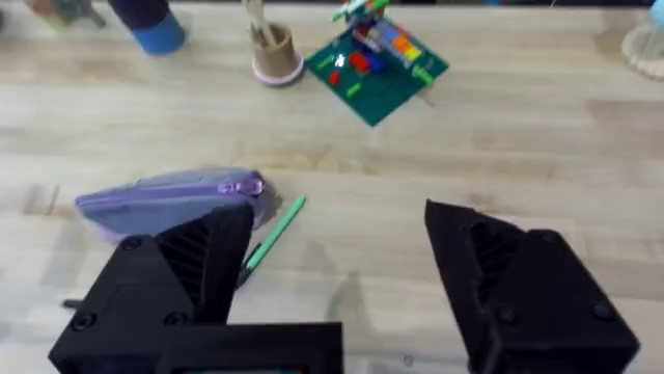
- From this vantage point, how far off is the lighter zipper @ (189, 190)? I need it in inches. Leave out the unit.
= 16.6
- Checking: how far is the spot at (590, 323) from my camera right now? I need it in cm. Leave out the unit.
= 10.3
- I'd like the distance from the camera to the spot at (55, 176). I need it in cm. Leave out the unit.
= 54.7
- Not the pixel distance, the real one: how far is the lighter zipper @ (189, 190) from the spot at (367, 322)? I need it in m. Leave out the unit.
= 0.253
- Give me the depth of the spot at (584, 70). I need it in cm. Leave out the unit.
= 55.5
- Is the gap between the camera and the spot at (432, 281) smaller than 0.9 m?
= yes
